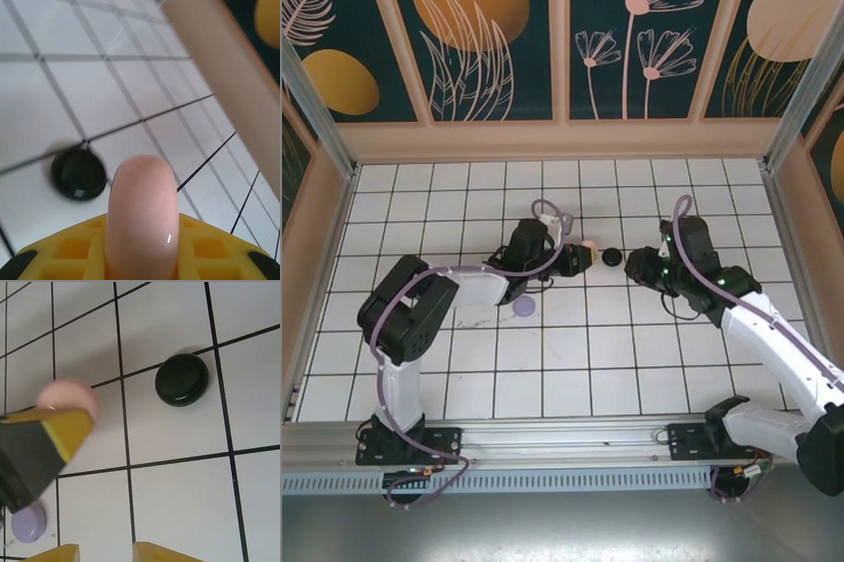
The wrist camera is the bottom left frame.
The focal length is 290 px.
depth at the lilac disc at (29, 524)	34.5 cm.
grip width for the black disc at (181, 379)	4.8 cm.
